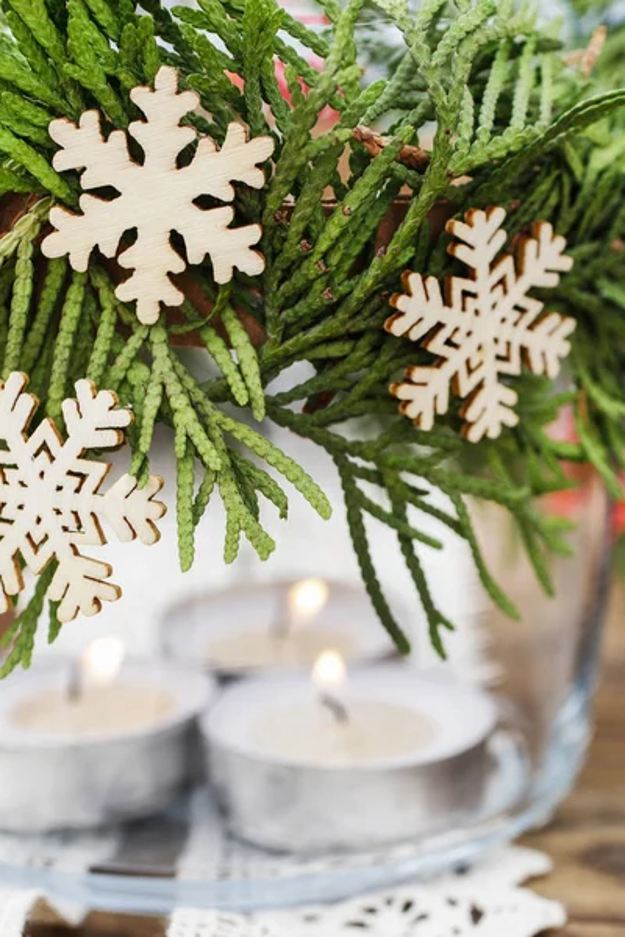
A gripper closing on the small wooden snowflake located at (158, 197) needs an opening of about 2.7 cm.
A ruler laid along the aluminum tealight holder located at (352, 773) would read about 4.0 cm.
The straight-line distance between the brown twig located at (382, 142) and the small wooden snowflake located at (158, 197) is 2.6 cm.
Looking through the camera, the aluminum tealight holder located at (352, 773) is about 23.1 cm away.
